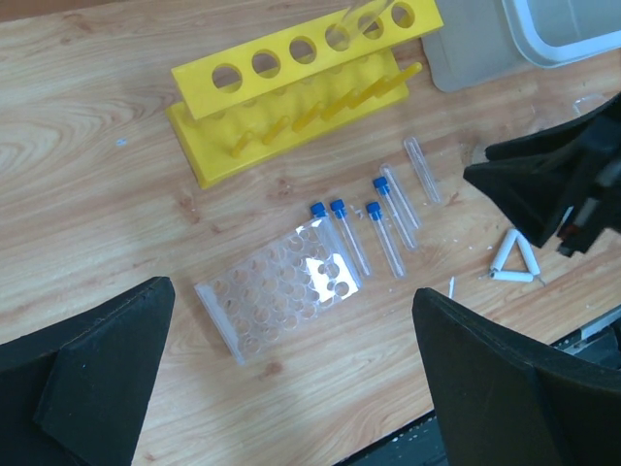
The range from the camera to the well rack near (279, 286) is 0.38m.
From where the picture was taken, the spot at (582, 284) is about 0.53m away.
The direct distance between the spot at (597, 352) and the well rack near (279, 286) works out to 0.43m.
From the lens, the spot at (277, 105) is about 0.39m away.
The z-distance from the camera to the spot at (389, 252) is 0.44m.
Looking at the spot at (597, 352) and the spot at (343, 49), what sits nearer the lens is the spot at (343, 49).
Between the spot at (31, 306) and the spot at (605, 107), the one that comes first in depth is the spot at (605, 107).
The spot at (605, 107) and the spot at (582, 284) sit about 0.34m from each other.
